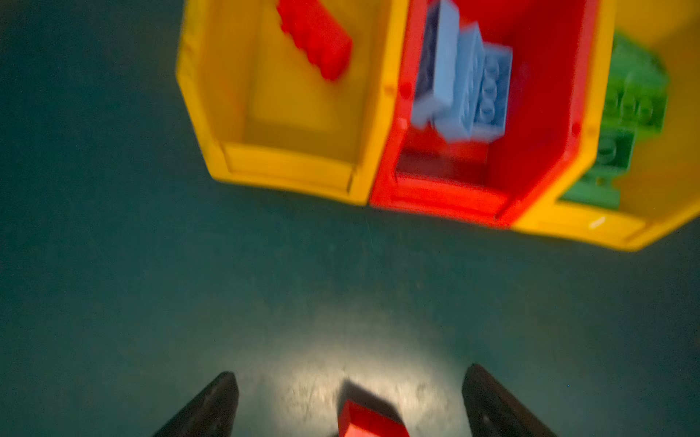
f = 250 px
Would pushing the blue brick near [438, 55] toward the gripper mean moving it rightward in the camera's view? No.
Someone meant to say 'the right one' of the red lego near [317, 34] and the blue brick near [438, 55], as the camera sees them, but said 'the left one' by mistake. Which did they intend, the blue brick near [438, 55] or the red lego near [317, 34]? The blue brick.
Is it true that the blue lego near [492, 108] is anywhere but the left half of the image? Yes.
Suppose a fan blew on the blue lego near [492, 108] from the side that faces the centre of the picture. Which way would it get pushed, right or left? Right.
